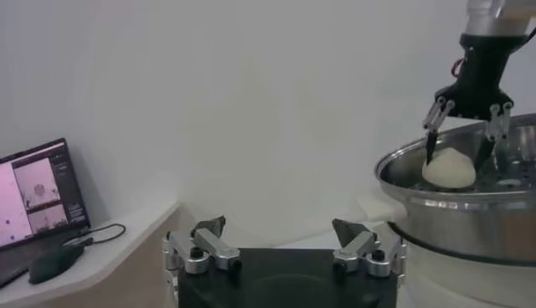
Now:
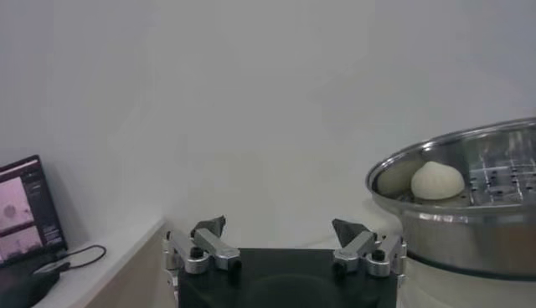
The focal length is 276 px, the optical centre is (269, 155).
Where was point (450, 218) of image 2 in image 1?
[456, 204]
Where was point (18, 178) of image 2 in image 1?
[47, 159]
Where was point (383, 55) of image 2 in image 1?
[399, 47]
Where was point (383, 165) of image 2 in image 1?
[392, 156]
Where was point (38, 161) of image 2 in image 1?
[64, 143]
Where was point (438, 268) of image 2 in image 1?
[441, 253]
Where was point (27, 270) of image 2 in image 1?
[56, 243]
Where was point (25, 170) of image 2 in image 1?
[53, 152]
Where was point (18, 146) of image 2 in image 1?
[47, 129]
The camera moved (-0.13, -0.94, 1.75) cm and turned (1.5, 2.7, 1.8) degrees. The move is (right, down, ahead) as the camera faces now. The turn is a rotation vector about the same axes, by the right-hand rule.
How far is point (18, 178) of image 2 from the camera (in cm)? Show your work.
Same point in image 1: (47, 159)
Lens distortion: small
Without the rotation = (47, 159) rotated by (-1.5, -2.7, -1.8) degrees = (25, 174)
Shift in x = 25 - 18 = 7 px, too small to triangulate
Depth ≈ 68.4 cm
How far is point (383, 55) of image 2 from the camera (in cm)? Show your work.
Same point in image 1: (399, 47)
Lens distortion: small
Without the rotation = (399, 47) rotated by (-1.5, -2.7, -1.8) degrees = (379, 54)
Shift in x = 379 - 383 = -4 px, too small to triangulate
Depth ≈ 65.6 cm
